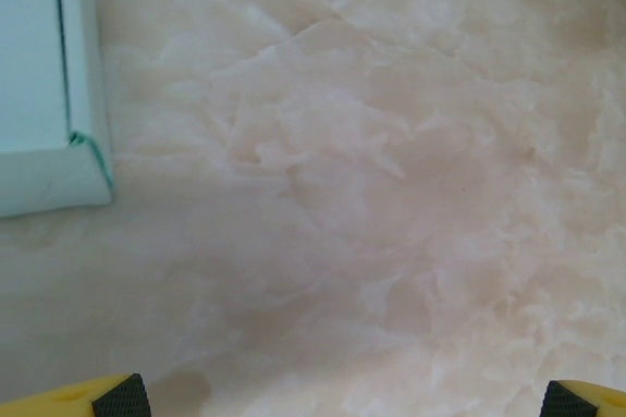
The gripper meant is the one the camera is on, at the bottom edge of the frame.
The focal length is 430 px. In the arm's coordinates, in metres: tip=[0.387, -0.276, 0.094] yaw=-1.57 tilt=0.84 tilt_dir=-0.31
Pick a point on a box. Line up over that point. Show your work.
Box: pixel (54, 131)
Where the gripper would land: (278, 396)
Error right in the picture: about -0.080 m
Error up in the picture: about 0.075 m
Picture right, in the arm's axes = (cos(yaw), sin(yaw)) = (cos(-1.57), sin(-1.57)) = (0.001, -1.000)
Picture up, in the arm's axes = (-sin(yaw), cos(yaw)) = (1.000, 0.001)
Move = error right * picture right + error up * picture up = -0.080 * (0.001, -1.000) + 0.075 * (1.000, 0.001) = (0.075, 0.080) m
New position = tip + move = (0.387, -0.276) + (0.075, 0.080) = (0.462, -0.196) m
Distance to move = sqrt(0.075^2 + 0.080^2) = 0.110 m
Lined up before moving (within 0.02 m)? 0.110 >= 0.02, so no
